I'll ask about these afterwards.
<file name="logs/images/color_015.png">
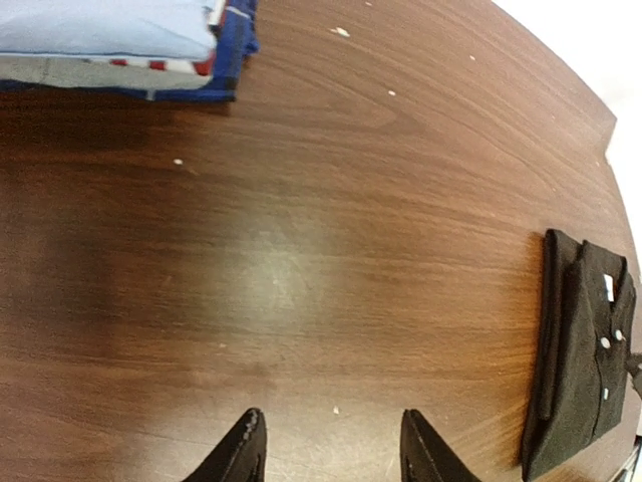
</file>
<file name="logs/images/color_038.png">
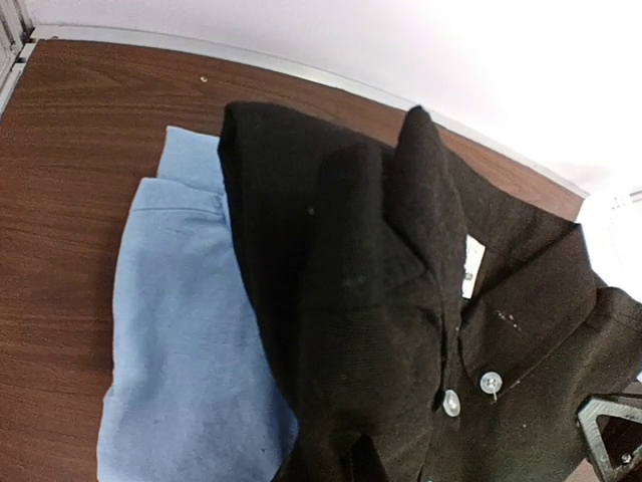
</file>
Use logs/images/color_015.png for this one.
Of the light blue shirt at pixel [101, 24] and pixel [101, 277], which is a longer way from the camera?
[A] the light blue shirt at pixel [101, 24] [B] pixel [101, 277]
[B] pixel [101, 277]
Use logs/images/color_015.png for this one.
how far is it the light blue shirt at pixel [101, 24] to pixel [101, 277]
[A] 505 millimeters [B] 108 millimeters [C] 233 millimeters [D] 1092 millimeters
[B] 108 millimeters
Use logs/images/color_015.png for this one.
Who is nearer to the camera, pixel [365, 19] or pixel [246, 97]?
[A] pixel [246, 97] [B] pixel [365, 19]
[A] pixel [246, 97]
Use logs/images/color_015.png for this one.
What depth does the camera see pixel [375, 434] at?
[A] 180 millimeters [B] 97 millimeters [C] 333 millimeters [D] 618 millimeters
[A] 180 millimeters
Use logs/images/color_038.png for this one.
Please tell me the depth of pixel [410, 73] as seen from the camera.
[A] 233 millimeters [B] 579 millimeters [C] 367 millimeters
[C] 367 millimeters
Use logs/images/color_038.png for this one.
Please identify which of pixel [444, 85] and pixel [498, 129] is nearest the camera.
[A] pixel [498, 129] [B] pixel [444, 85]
[B] pixel [444, 85]
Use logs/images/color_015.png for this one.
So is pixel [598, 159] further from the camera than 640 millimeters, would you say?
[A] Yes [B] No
[B] No
